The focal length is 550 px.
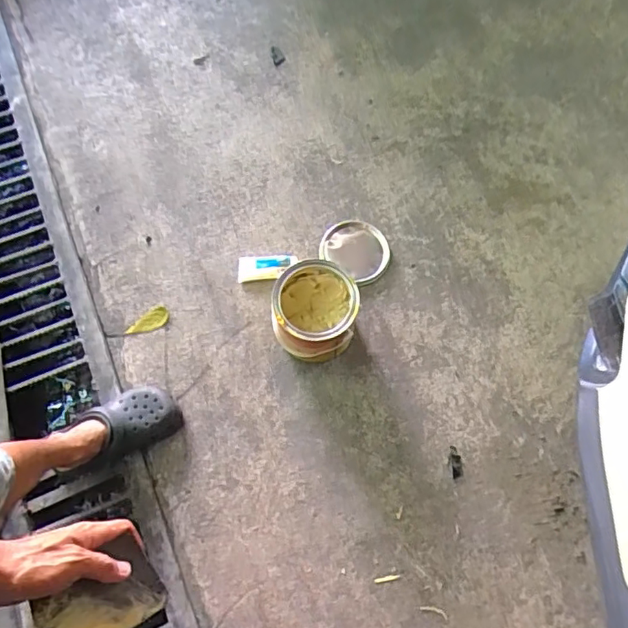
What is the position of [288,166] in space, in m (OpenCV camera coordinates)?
(-0.057, -0.337, 1.255)

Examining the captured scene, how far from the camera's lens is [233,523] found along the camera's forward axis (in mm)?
1044

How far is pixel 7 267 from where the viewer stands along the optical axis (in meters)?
1.270

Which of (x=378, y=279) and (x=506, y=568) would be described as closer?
(x=506, y=568)

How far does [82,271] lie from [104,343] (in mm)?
190

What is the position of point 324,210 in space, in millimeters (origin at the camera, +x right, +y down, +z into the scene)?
(25, -238, 1264)

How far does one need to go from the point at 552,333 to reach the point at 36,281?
1150mm

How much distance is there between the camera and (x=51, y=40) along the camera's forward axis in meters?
1.529

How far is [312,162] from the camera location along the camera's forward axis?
4.197 ft

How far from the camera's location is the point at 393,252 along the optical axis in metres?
1.202

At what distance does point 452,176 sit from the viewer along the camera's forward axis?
127.1cm

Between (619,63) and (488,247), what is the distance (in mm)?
679

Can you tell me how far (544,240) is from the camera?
1.209 metres

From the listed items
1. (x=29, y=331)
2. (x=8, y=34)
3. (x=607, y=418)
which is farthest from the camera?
(x=8, y=34)

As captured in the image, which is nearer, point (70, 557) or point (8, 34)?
point (70, 557)

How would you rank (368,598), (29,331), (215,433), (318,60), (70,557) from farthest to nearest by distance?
(318,60) → (29,331) → (215,433) → (368,598) → (70,557)

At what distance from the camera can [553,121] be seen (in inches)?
51.75

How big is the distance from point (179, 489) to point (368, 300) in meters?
0.542

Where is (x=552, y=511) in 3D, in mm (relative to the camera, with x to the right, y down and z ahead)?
(450, 372, 1033)

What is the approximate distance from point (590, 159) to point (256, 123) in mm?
802

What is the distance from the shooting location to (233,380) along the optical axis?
1.118m

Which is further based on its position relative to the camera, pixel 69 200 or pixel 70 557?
pixel 69 200

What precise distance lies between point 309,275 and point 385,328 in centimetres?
20.8
